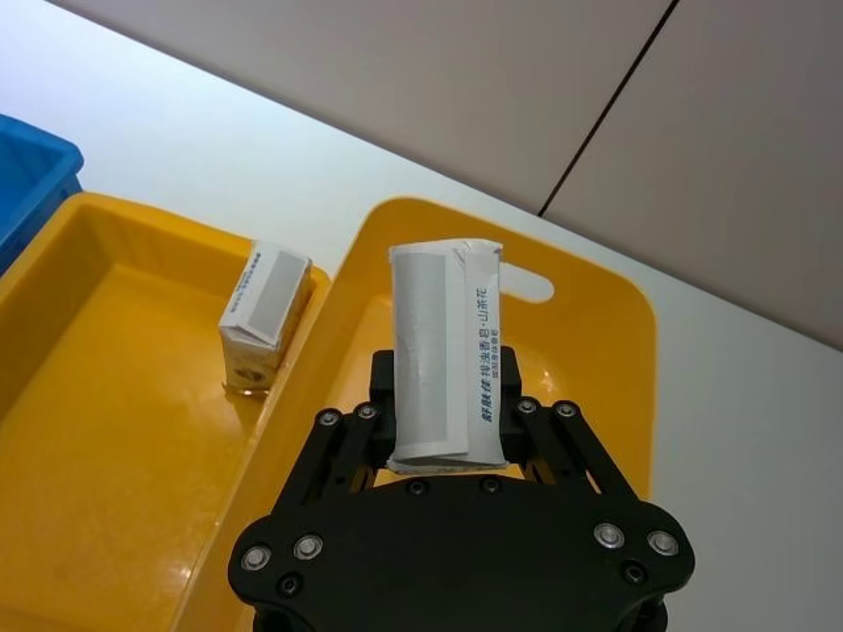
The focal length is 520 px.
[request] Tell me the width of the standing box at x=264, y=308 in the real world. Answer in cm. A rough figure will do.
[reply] approximately 4 cm
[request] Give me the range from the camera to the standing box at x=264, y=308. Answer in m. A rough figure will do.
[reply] approximately 0.28 m
